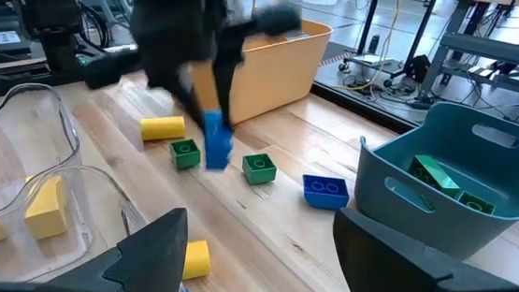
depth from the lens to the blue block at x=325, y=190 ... 32.8 centimeters
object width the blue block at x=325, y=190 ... 4.7 centimeters
